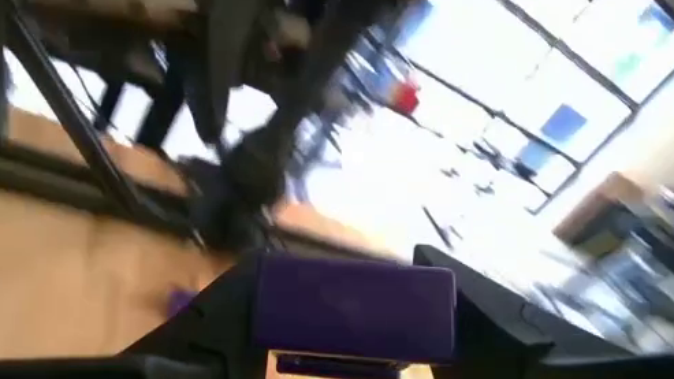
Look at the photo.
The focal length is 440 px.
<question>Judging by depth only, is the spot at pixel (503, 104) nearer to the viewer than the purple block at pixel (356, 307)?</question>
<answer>no</answer>
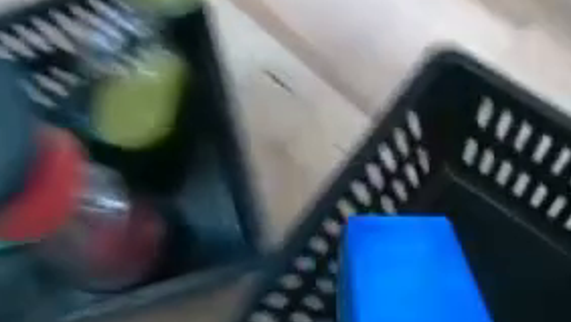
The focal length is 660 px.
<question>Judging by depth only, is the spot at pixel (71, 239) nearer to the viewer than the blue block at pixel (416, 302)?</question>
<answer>no</answer>
